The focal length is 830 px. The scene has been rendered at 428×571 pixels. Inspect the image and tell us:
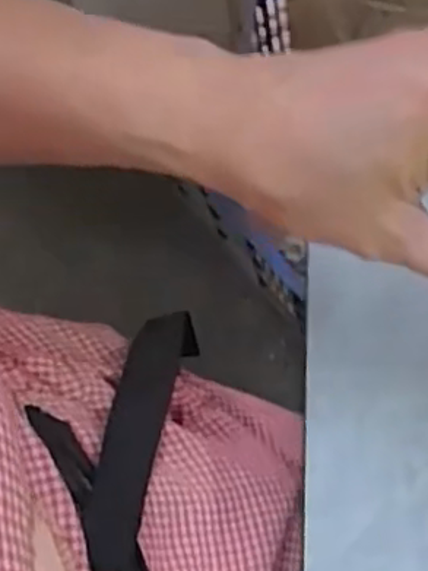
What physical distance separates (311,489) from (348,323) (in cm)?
7.7

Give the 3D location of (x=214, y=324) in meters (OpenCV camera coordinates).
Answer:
(0.003, 0.051, 1.099)

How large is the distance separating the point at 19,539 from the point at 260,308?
2.965 feet

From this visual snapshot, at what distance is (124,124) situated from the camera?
26.9 centimetres

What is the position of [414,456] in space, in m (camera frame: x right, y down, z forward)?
(0.089, 0.075, 0.360)

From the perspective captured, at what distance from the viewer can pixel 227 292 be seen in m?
1.134

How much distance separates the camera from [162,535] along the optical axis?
14.39 inches

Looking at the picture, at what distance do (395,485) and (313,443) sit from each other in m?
0.040

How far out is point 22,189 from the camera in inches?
44.51

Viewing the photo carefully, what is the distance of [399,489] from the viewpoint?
1.165 ft

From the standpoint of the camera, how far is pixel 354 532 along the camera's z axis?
1.153ft

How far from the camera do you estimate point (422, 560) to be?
0.344 m

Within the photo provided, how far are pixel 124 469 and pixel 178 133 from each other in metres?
0.159

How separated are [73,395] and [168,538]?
0.076 meters

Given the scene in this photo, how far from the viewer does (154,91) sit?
0.263m

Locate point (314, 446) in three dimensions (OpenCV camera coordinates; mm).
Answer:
(45, 71, 369)

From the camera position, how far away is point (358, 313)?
38.3cm
